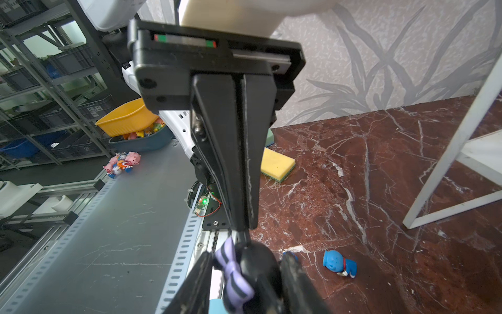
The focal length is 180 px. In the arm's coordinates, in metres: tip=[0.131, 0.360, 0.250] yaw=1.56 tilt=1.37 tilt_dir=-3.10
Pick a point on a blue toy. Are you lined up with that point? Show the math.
Blue toy: pixel (342, 266)
Spot straight below the gripper: (242, 259)
Offset right in the image ≈ 0.104 m
Offset up in the image ≈ 0.070 m (measured in the arm's xy plane; from this camera angle, the point appears below the landing spot)
Image right, in the arm's axes = (cos(yaw), sin(yaw)) = (cos(1.56), sin(1.56)) = (0.011, 1.000)
Image up, in the arm's axes = (-sin(yaw), cos(yaw)) = (-1.000, 0.011)
Move = offset right × image right + offset up × image up = 0.104 × (0.011, 1.000) + 0.070 × (-1.000, 0.011) = (-0.069, 0.105) m
Target = tip + move = (0.131, 0.360) + (-0.069, 0.105) = (0.062, 0.465) m
Distance to move = √((-0.069)² + 0.105²) = 0.126 m
Lined up (within 0.02 m)? 0.126 ≥ 0.02, so no
